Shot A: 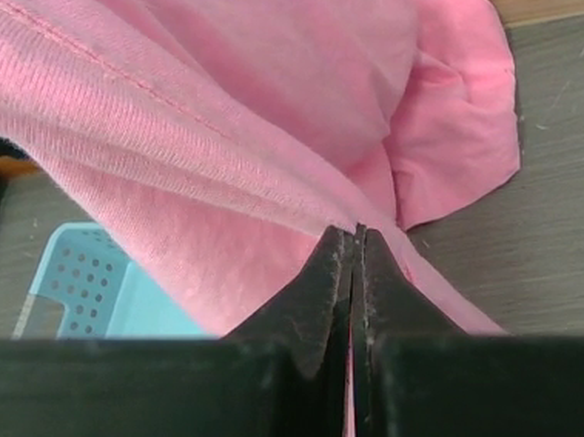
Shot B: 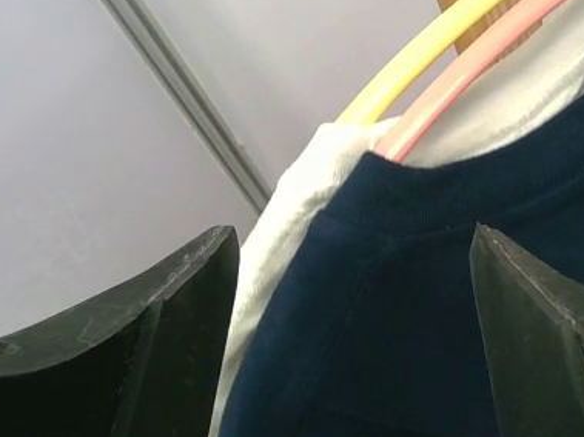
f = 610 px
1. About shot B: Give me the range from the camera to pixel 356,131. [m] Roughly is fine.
The depth of pixel 356,131 is 0.18 m.
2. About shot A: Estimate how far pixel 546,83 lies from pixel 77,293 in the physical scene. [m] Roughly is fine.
The segment joining pixel 77,293 and pixel 546,83 has a length of 0.44 m.
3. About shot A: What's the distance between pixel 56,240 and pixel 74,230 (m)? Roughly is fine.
The estimated distance from pixel 74,230 to pixel 56,240 is 0.02 m.
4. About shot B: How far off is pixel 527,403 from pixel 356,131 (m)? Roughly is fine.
Pixel 527,403 lies at a distance from pixel 356,131 of about 0.10 m.
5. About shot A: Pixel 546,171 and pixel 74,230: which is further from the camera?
Between pixel 546,171 and pixel 74,230, the more distant from the lens is pixel 74,230.
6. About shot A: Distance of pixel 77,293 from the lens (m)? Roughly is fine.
The camera's distance to pixel 77,293 comes out to 0.58 m.
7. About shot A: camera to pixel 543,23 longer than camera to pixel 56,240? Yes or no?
No
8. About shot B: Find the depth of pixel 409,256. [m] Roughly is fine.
The range from the camera to pixel 409,256 is 0.19 m.
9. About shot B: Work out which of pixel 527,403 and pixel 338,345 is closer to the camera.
Comparing how far pixel 527,403 and pixel 338,345 are from the camera, the nearer is pixel 527,403.
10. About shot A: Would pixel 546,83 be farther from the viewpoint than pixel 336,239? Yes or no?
Yes
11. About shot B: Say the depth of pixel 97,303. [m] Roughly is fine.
The picture puts pixel 97,303 at a depth of 0.10 m.
